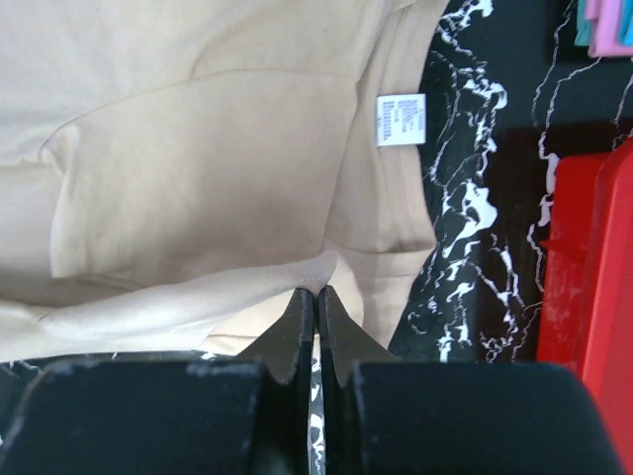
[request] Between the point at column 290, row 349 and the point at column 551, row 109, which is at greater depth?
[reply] The point at column 551, row 109.
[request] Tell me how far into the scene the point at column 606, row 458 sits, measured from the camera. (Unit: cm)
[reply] 2.9 centimeters.
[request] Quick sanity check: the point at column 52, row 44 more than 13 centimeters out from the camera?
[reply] Yes.
